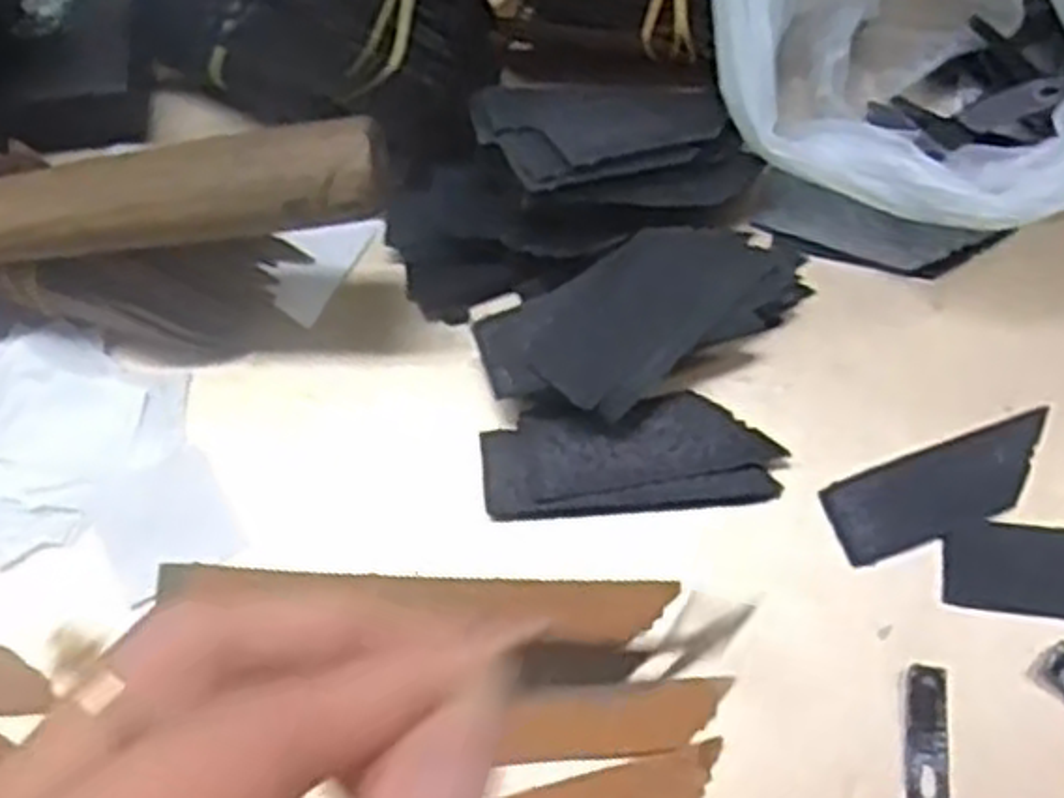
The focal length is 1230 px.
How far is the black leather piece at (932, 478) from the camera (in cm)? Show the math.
Edges: (821, 504), (1047, 416)
Physical size ≈ 6.3 cm
Size in pixels = sqrt((1047 - 821)^2 + (504 - 416)^2) = 243 px
Depth = focal length * physical size / size in pixels = 1230 * 6.3 / 243 = 31.9 cm
